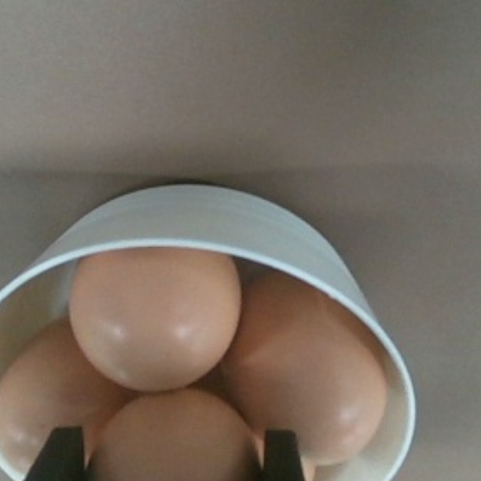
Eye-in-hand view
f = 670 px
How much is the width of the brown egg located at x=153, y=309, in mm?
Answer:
About 38 millimetres.
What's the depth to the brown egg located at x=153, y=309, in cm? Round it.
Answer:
15 centimetres or so.
